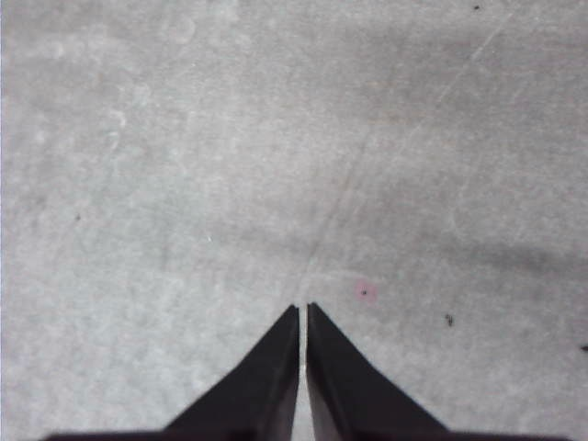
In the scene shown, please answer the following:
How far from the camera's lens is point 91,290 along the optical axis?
0.22 meters

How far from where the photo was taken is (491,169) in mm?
184

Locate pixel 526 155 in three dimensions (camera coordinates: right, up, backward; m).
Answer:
(0.098, 0.028, -0.182)

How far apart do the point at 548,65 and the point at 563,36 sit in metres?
0.01

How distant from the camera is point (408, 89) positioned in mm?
197

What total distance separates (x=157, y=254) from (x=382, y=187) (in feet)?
0.39

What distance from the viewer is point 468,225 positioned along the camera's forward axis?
7.20 inches

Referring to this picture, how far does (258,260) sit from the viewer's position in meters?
0.20

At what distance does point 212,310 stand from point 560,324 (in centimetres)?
15.3

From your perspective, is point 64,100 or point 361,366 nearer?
point 361,366

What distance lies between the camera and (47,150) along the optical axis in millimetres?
237

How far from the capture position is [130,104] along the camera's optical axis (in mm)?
229

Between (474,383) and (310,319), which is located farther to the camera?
(474,383)

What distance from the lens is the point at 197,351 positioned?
0.20m

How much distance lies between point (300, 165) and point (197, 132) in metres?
0.06

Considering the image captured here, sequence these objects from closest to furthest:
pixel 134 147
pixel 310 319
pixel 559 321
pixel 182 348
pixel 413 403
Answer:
pixel 413 403, pixel 310 319, pixel 559 321, pixel 182 348, pixel 134 147

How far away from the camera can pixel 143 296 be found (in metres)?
0.21

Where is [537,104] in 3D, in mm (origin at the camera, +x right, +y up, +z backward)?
(104, 51, -184)

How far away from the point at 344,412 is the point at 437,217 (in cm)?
13.1

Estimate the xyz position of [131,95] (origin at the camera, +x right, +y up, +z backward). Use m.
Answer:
(-0.094, 0.068, -0.230)

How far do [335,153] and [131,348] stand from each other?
140 millimetres

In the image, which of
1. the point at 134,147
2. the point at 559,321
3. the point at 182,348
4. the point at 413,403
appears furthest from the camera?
the point at 134,147

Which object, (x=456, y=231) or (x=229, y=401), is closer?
(x=229, y=401)
